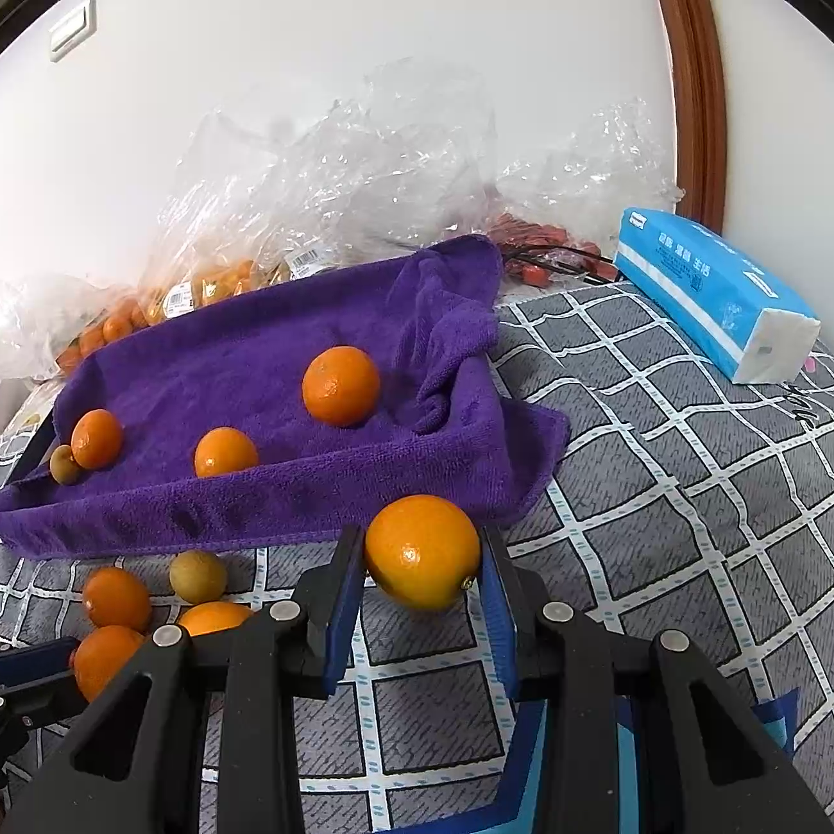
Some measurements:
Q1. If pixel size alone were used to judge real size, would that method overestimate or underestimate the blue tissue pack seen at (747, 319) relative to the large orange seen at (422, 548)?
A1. underestimate

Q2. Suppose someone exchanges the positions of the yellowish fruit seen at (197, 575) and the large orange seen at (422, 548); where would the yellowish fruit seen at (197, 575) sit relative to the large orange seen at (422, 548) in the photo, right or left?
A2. right

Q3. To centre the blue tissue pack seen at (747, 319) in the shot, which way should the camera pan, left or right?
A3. right

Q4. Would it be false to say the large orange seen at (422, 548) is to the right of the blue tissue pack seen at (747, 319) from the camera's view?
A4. yes

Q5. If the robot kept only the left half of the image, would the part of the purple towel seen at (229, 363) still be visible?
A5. yes

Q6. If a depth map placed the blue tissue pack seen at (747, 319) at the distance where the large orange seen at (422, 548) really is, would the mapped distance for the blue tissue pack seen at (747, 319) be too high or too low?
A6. too low

